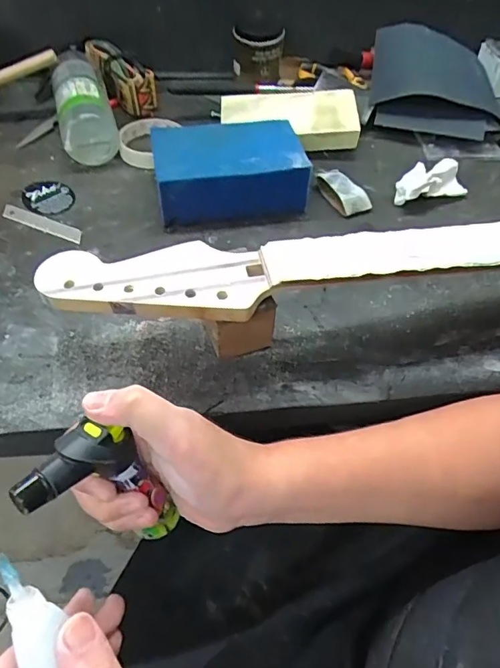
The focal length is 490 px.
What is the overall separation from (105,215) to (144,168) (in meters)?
0.095

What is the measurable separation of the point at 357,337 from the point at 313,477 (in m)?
0.151

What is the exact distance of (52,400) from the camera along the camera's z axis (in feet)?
1.265

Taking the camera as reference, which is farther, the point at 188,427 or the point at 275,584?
the point at 275,584

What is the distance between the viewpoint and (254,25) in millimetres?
667

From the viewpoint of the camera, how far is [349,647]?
40.4 cm

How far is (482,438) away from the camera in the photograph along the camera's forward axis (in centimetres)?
36.4

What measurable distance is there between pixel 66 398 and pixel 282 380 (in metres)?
0.175

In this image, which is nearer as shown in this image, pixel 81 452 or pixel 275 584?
pixel 81 452

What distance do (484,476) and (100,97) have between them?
57.0 cm

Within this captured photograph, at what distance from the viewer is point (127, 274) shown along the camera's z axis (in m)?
0.379

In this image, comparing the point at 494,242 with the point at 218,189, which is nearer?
the point at 494,242

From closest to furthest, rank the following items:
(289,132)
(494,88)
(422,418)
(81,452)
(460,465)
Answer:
(81,452), (460,465), (422,418), (289,132), (494,88)

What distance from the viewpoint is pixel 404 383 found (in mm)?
408

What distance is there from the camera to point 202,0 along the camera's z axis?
2.078 feet

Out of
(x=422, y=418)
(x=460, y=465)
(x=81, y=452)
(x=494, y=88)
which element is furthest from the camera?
(x=494, y=88)

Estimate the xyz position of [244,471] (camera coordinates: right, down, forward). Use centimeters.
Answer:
(-0.4, 8.6, 30.5)

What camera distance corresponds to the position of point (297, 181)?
51.5cm

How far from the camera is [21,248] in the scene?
49.8 centimetres

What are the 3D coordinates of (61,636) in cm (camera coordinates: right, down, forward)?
(-9.7, 15.5, 25.0)

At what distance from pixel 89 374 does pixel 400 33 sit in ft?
2.147

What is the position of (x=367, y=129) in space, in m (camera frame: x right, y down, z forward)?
(0.159, -0.275, 0.653)

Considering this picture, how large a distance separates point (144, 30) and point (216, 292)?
0.599 metres
